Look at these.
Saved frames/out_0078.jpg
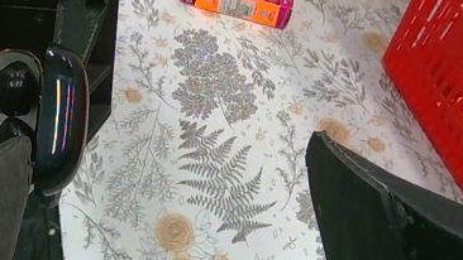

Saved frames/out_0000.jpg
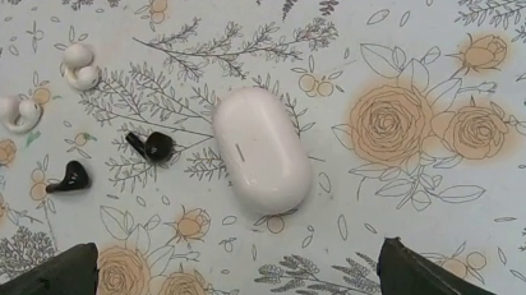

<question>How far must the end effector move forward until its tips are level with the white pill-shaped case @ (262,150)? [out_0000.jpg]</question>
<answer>0.09 metres.</answer>
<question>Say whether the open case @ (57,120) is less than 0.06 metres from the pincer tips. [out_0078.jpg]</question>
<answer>Yes.</answer>
